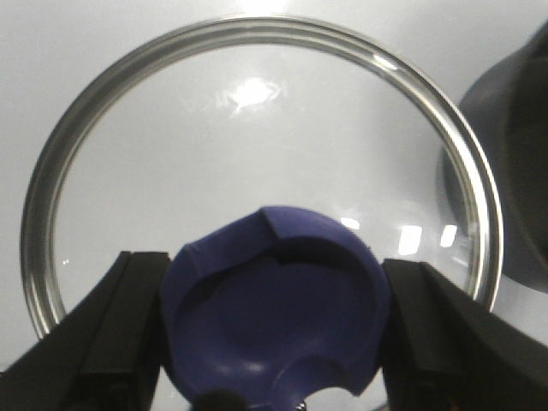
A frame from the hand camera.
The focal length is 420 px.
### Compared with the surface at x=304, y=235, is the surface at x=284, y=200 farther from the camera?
yes

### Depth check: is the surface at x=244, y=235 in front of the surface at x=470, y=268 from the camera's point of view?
yes

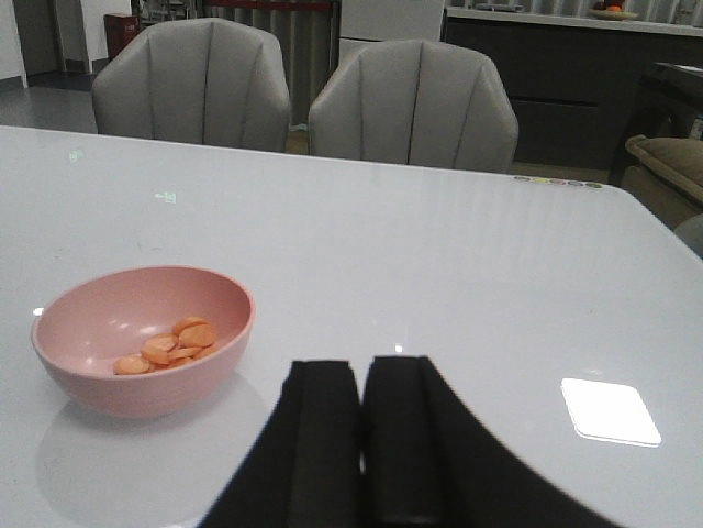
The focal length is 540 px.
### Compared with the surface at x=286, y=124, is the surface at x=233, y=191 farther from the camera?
no

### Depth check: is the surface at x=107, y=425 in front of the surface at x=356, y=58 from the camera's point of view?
yes

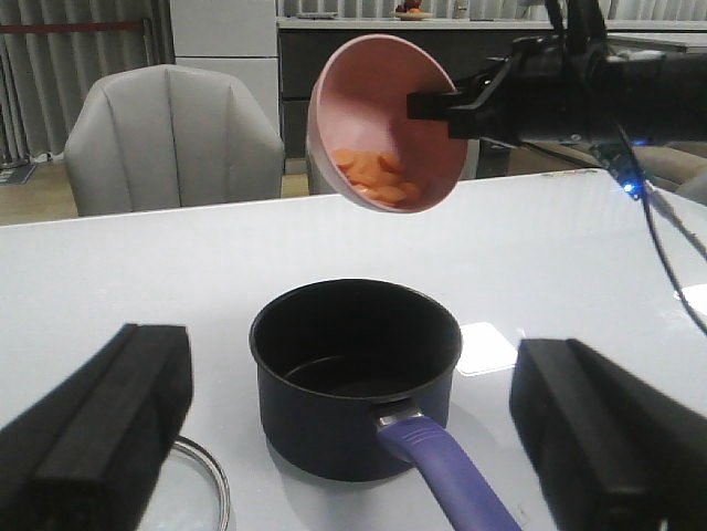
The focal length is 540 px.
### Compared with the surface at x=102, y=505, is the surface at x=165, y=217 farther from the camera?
yes

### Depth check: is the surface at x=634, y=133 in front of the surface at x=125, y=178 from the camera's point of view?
yes

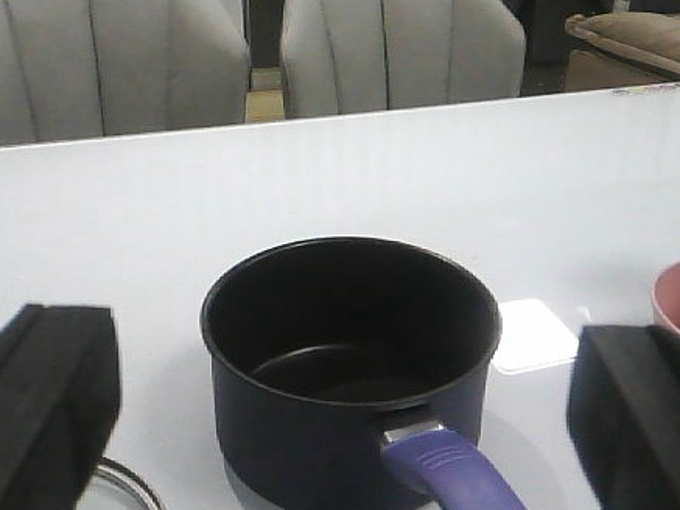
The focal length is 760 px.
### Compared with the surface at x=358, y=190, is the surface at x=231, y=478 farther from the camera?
no

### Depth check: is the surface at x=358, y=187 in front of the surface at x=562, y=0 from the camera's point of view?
yes

